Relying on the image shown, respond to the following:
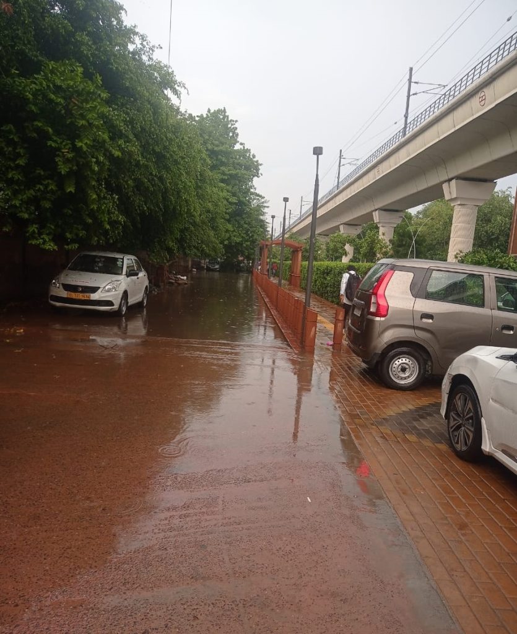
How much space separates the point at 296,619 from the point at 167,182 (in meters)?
12.7

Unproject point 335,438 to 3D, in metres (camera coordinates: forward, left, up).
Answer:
(5.16, -0.81, -1.27)

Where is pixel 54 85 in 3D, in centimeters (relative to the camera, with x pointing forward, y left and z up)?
(909, 379, 430)

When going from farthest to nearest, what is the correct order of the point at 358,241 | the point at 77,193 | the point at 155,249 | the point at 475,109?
the point at 358,241 → the point at 155,249 → the point at 475,109 → the point at 77,193

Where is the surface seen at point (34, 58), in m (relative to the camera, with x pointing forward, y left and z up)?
(10.10, 4.60, 5.32)

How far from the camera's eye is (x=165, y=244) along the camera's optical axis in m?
18.1

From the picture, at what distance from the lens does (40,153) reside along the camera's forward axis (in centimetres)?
1036

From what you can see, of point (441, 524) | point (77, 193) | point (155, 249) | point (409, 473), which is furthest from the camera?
point (155, 249)

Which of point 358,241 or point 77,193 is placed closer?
point 77,193

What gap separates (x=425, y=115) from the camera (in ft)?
64.1

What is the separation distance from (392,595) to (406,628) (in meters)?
0.23

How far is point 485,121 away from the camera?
50.6ft

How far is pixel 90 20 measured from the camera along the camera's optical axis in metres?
11.3

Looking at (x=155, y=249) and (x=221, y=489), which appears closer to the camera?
(x=221, y=489)

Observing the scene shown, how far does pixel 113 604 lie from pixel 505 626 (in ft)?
6.60

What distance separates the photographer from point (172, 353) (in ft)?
28.7

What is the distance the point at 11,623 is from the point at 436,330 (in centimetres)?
621

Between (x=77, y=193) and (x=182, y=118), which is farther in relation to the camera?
(x=182, y=118)

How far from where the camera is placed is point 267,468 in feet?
13.9

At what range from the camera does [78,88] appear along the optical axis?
912 cm

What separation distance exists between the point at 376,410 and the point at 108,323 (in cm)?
724

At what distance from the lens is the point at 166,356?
8484 millimetres

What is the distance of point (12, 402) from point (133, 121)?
27.6 feet
